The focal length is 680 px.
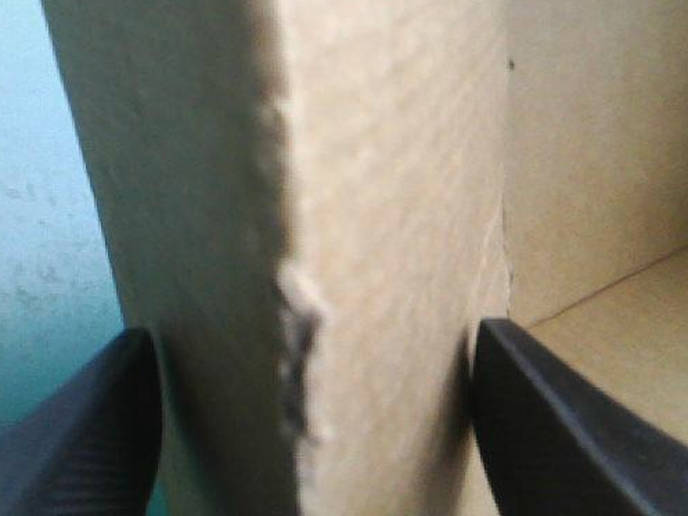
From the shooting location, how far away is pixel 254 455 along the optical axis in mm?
92

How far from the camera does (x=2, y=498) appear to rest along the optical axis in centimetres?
7.0

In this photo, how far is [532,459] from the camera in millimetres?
98

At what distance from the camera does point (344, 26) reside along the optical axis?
0.225 feet

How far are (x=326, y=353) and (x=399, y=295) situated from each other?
0.020 meters

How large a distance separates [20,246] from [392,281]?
294mm

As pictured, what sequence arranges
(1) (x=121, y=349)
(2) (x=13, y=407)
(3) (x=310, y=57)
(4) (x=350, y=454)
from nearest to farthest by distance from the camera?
(3) (x=310, y=57) → (4) (x=350, y=454) → (1) (x=121, y=349) → (2) (x=13, y=407)

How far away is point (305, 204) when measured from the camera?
0.067m

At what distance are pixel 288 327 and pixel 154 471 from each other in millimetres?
58

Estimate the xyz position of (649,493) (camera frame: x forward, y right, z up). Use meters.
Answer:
(0.072, 0.030, -0.023)

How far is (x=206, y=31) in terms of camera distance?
2.60 inches

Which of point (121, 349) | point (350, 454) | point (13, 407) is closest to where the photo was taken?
point (350, 454)

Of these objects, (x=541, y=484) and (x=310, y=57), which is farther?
(x=541, y=484)

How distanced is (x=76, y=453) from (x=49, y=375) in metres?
0.263

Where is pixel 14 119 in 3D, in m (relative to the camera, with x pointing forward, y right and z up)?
(0.351, -0.174, 0.073)

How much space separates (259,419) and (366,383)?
0.014m

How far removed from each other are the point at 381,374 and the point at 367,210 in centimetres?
2.3

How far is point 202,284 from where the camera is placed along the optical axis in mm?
89

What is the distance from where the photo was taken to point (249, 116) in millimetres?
64

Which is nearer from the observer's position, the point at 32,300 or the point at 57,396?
the point at 57,396

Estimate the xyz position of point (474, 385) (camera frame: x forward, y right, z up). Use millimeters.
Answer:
(122, 22, -22)

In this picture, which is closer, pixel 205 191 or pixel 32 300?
pixel 205 191

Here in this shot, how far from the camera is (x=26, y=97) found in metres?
0.359
